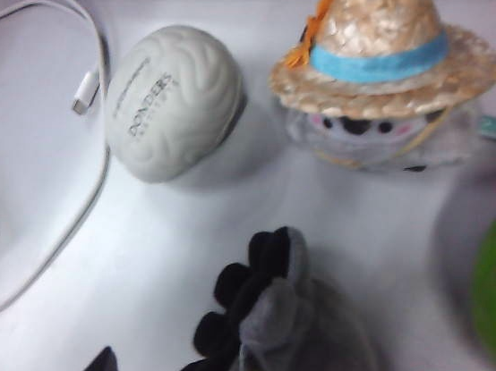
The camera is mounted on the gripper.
Q: What lateral offset separates the straw hat at (381, 59) from the gripper's fingertips (centimetres)? Roughly is fine. Format: JSON Count right as positive.
A: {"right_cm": 6}
Q: Project the fingertip-to-straw hat at (381, 59) vector onto the approach axis: how long is it (centimetres)? Roughly is fine. Format: JSON
A: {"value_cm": 7}
Q: For pointing straight at the straw hat at (381, 59), is the needed shift up or down in the camera frame? Format: JSON
A: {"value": "up"}
